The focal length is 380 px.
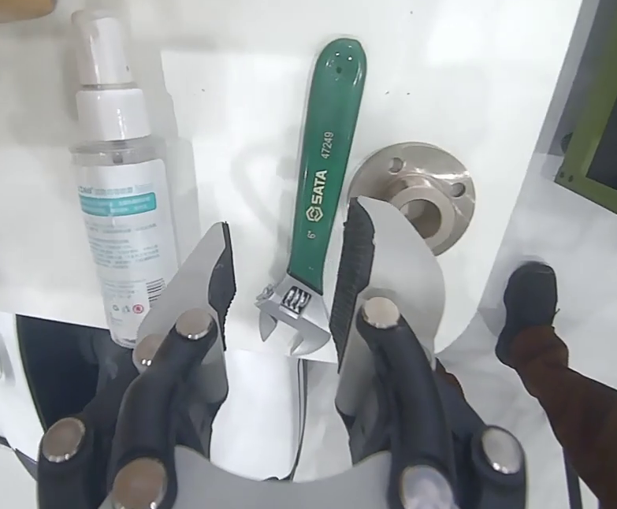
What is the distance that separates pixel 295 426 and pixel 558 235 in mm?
693

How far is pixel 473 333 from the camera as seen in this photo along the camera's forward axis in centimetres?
97.2

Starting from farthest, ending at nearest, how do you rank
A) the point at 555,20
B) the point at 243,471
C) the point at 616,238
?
1. the point at 616,238
2. the point at 243,471
3. the point at 555,20

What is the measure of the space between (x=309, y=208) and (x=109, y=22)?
0.106 m

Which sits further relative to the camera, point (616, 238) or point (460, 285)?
point (616, 238)

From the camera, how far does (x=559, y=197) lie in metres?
0.803

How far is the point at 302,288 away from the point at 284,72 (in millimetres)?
101

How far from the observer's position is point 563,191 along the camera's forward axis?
2.613 feet

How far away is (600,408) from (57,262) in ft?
2.622

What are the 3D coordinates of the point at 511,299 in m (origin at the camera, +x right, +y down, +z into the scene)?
(0.473, 0.103, 0.902)

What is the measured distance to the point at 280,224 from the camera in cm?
18.5

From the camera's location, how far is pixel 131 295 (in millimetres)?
163

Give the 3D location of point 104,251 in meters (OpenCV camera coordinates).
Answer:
(-0.086, -0.001, 0.155)

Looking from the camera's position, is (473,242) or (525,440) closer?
(473,242)

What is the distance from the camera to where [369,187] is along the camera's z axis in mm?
167

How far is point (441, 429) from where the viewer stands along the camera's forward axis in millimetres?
69

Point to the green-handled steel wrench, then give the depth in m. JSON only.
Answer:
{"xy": [329, 146], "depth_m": 0.159}

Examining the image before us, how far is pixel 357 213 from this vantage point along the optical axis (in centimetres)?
12.0
